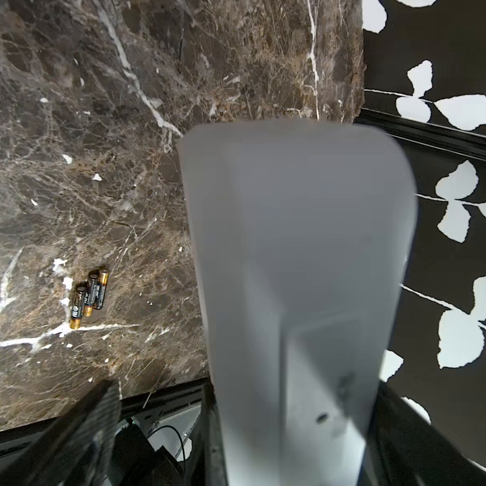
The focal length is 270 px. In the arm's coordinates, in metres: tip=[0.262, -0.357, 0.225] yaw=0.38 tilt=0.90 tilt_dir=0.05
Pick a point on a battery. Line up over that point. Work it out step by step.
Battery: pixel (102, 270)
Going straight down, the gripper lands at: (12, 181)
Gap right in the picture ~ 0.028 m
Gap up in the picture ~ -0.108 m
Picture right, in the arm's axes = (cos(yaw), sin(yaw)) = (cos(0.38), sin(0.38)) = (0.929, 0.371)
Picture up, in the arm's axes = (-sin(yaw), cos(yaw)) = (-0.371, 0.929)
Move = gap right * picture right + gap up * picture up = 0.028 * (0.929, 0.371) + (-0.108) * (-0.371, 0.929) = (0.066, -0.090) m
Goal = tip + move = (0.262, -0.357) + (0.066, -0.090) = (0.328, -0.447) m
Length of the move = sqrt(0.066**2 + (-0.090)**2) = 0.112 m
Lined up before moving (within 0.02 m)? 0.112 >= 0.02, so no
